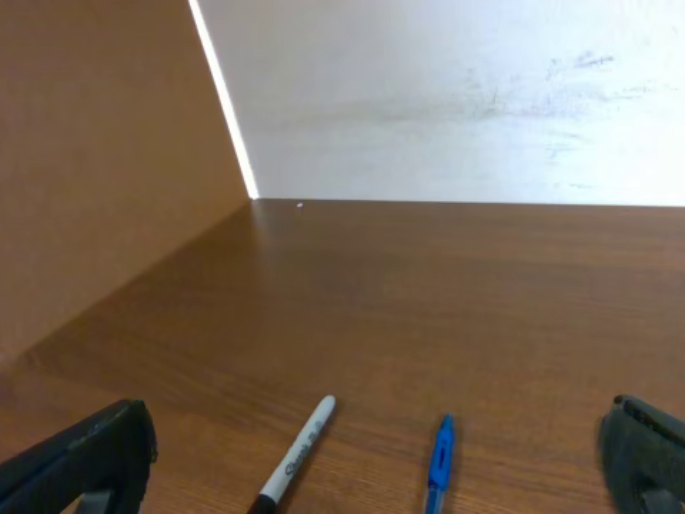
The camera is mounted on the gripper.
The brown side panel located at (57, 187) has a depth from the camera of 0.53 meters.
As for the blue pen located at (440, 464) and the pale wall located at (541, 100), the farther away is the pale wall.
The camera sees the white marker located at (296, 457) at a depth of 0.30 meters.
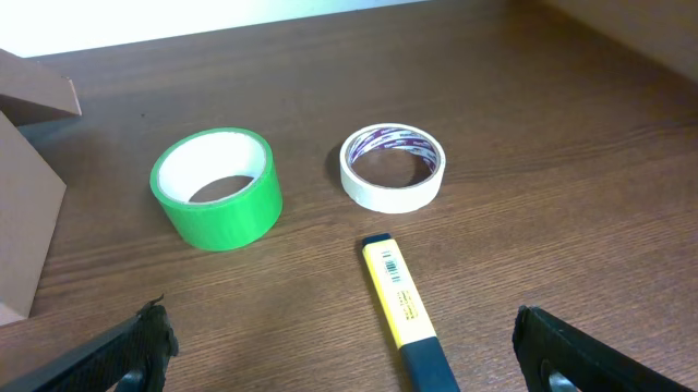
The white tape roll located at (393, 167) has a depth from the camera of 0.33 meters.
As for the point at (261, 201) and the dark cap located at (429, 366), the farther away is the point at (261, 201).
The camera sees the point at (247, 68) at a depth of 0.46 meters.
